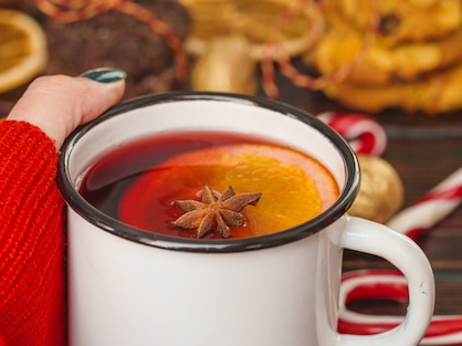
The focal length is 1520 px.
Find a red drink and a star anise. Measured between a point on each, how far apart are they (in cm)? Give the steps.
Red drink: at (210, 165), depth ≈ 45.7 cm
Star anise: at (214, 212), depth ≈ 42.0 cm
Difference across the image ≈ 1.5 cm
Depth difference = 45.7 - 42.0 = 3.7 cm
Distance = √(difference across the image² + depth difference²) = √(1.5² + 3.7²) = 4.0 cm
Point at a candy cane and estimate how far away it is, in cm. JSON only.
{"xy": [358, 132], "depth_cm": 56.7}
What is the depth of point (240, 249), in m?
0.39
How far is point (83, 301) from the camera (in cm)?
43.1
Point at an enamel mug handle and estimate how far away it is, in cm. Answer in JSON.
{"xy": [417, 296], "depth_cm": 42.3}
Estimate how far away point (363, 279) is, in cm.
50.3
